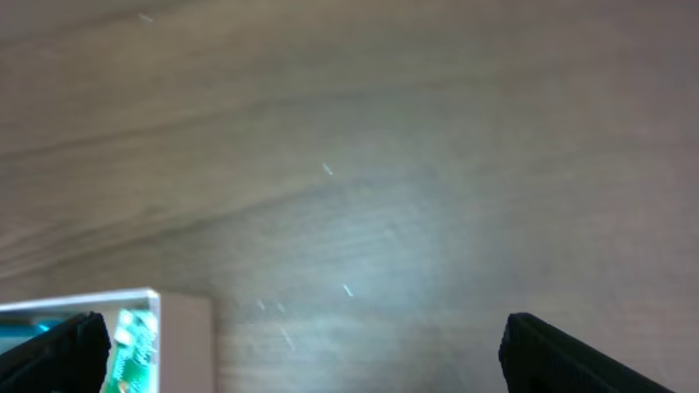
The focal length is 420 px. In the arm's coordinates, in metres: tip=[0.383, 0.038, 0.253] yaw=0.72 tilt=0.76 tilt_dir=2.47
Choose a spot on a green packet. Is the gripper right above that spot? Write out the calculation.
Green packet: pixel (130, 391)
Spot straight below the gripper: (352, 324)
Offset right in the picture ≈ -0.176 m
Offset up in the picture ≈ -0.053 m
Picture right, in the arm's axes = (cos(yaw), sin(yaw)) = (cos(0.72), sin(0.72)) = (0.752, 0.659)
Picture up, in the arm's axes = (-sin(yaw), cos(yaw)) = (-0.659, 0.752)
Move = offset right × picture right + offset up × picture up = -0.176 × (0.752, 0.659) + (-0.053) × (-0.659, 0.752) = (-0.097, -0.156) m
New position = tip + move = (0.383, 0.038) + (-0.097, -0.156) = (0.286, -0.118) m
Distance to move = √((-0.097)² + (-0.156)²) = 0.184 m
Lined up (within 0.02 m)? 0.184 ≥ 0.02, so no
